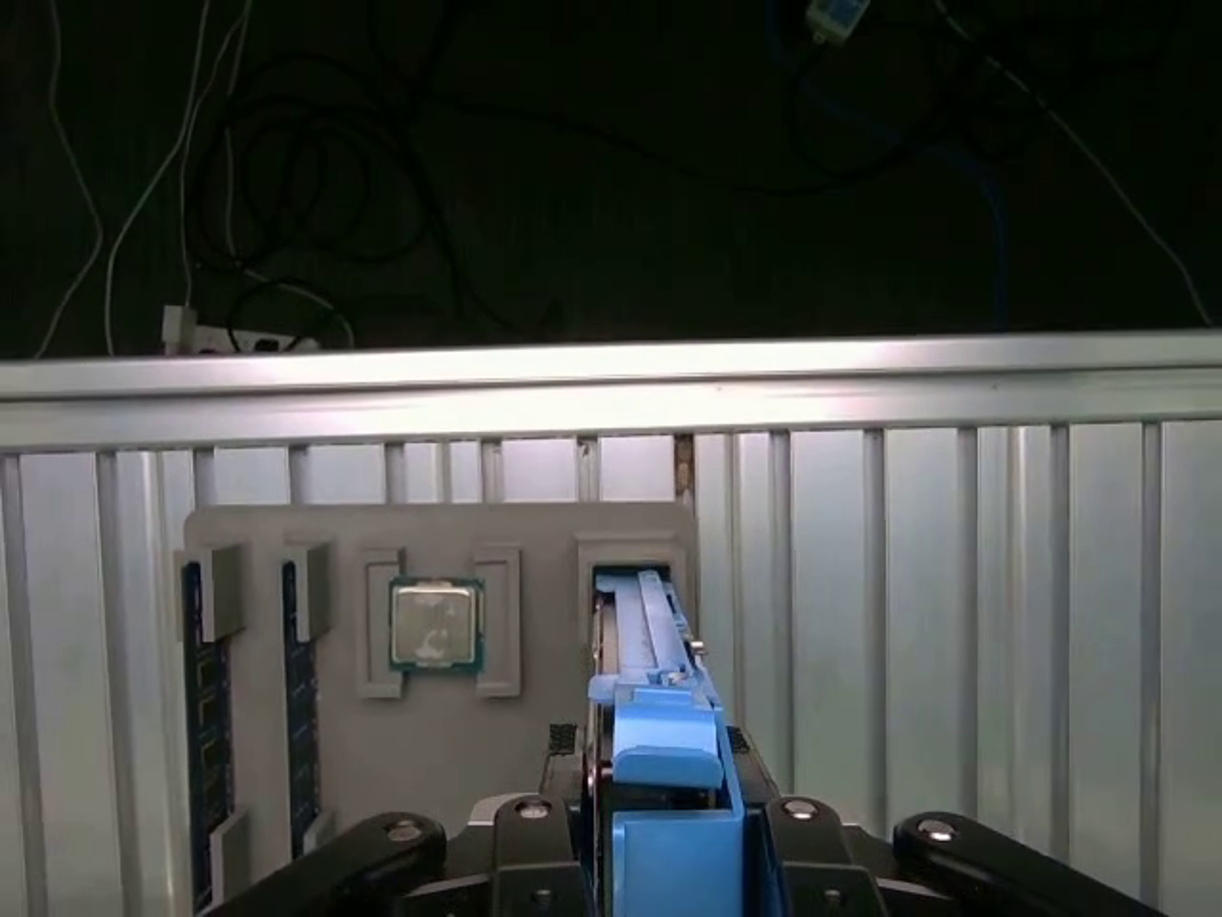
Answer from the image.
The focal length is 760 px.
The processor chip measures 0.034 metres across.
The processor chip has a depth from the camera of 0.294 metres.
